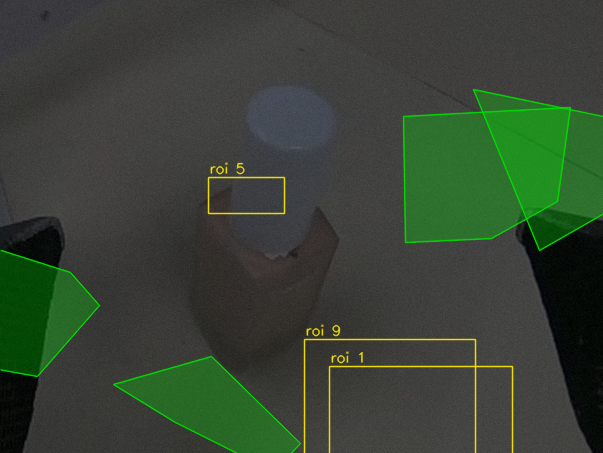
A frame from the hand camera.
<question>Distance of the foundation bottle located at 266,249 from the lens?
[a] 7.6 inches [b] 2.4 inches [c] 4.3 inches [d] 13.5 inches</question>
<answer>[a] 7.6 inches</answer>
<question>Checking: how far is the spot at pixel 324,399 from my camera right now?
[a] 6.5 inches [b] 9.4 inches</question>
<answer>[b] 9.4 inches</answer>
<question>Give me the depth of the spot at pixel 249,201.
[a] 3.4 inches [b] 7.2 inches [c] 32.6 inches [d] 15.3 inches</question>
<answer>[b] 7.2 inches</answer>
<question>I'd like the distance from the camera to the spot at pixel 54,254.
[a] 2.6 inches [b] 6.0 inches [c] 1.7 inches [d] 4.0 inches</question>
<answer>[d] 4.0 inches</answer>
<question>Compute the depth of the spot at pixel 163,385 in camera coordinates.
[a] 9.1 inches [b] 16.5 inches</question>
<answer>[a] 9.1 inches</answer>
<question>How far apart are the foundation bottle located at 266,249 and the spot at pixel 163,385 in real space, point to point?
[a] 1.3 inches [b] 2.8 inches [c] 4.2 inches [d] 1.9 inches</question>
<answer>[b] 2.8 inches</answer>
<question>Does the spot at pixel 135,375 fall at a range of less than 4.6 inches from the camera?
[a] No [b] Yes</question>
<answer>[a] No</answer>
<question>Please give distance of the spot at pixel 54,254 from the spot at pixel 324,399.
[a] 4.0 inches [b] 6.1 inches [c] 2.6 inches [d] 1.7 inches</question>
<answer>[b] 6.1 inches</answer>
